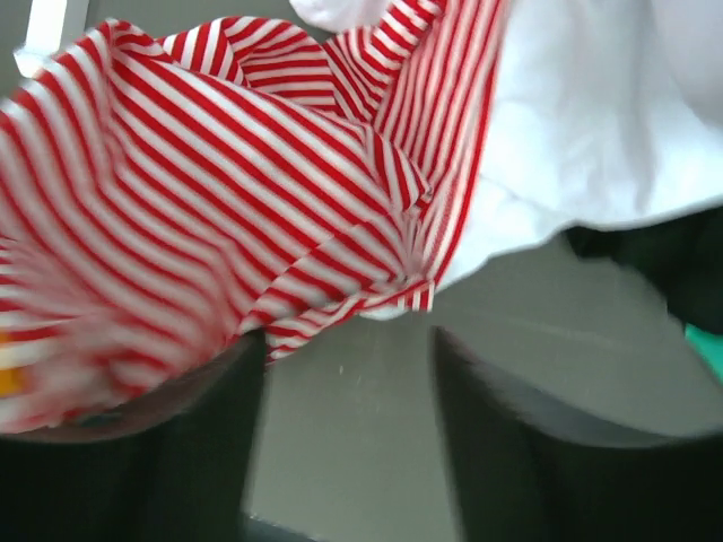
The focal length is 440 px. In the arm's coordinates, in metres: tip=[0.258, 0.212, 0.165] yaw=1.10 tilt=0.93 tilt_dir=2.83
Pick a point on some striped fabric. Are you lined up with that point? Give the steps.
Striped fabric: at (232, 175)
Going straight down, the gripper lands at: (400, 315)
Error right in the image ≈ -0.049 m
Error up in the image ≈ 0.059 m
Image right, in the arm's axes = (cos(yaw), sin(yaw)) = (cos(1.10), sin(1.10)) = (0.454, 0.891)
Image up, in the arm's axes = (-sin(yaw), cos(yaw)) = (-0.891, 0.454)
Move = error right × image right + error up × image up = -0.049 × (0.454, 0.891) + 0.059 × (-0.891, 0.454) = (-0.075, -0.017) m
Target = tip + move = (0.258, 0.212) + (-0.075, -0.017) = (0.183, 0.195) m
Distance to move = √((-0.075)² + (-0.017)²) = 0.077 m
Lined up (within 0.02 m)? 0.077 ≥ 0.02, so no
